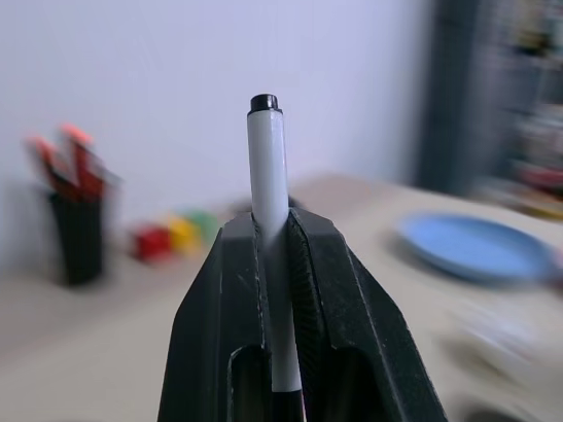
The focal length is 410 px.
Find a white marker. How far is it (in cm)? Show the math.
Location: (265, 118)
Opposite edges: (262, 95), (283, 391)
Size in the image = sqrt((283 - 262)^2 + (391 - 95)^2) = 297 px
Real size ≈ 6.7 cm
Distance = focal length * real size / size in the image = 410 * 6.7 / 297 = 9.2 cm
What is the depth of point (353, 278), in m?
0.07
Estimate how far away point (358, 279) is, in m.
0.07
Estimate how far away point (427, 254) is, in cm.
53.8
